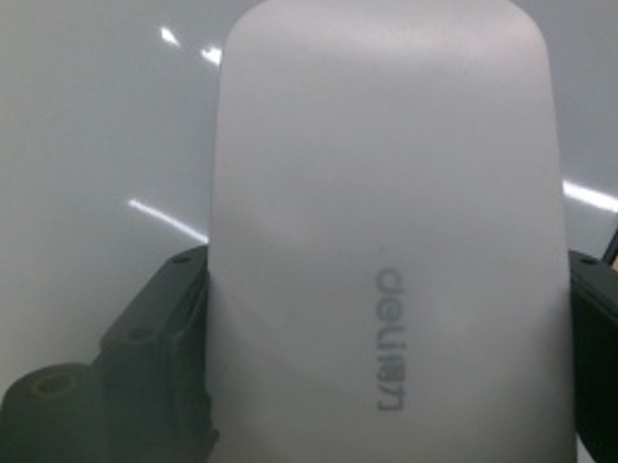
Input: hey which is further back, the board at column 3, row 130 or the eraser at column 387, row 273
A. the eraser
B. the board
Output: B
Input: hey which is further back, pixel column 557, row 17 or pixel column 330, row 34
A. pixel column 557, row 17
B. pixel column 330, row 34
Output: A
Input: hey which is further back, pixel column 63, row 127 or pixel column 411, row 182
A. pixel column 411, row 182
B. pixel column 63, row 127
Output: B
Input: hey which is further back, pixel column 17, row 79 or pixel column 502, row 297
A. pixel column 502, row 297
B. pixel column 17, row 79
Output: B
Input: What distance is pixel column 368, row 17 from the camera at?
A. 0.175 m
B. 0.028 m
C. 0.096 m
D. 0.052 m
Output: C
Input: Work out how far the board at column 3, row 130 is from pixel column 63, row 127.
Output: 0.019 m
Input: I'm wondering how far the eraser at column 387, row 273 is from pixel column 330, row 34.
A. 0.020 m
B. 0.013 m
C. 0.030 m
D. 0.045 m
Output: D
